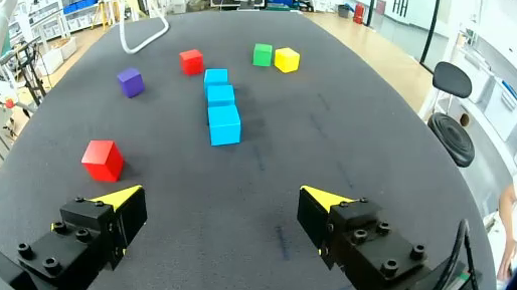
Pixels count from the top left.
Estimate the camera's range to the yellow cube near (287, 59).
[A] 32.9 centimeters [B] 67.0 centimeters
[A] 32.9 centimeters
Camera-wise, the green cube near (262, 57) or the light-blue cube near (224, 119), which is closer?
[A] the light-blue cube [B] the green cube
[A] the light-blue cube
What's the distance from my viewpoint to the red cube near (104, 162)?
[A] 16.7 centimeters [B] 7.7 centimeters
[A] 16.7 centimeters
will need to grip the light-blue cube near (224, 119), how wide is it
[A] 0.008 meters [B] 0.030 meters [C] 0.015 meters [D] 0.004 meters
[B] 0.030 meters
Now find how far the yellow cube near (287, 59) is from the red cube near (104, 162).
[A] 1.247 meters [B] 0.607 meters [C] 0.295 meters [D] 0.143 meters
[C] 0.295 meters
